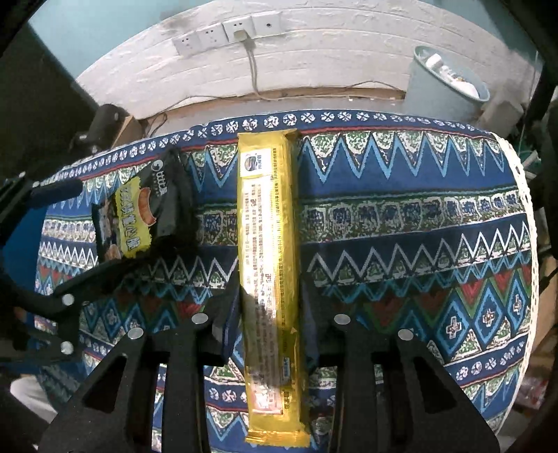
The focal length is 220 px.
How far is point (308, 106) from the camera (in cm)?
63.7
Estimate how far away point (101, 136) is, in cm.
58.5
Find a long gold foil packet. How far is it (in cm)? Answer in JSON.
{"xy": [276, 376], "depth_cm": 8.6}
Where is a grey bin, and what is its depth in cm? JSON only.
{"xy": [431, 96], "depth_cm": 33.8}
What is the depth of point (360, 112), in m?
0.137
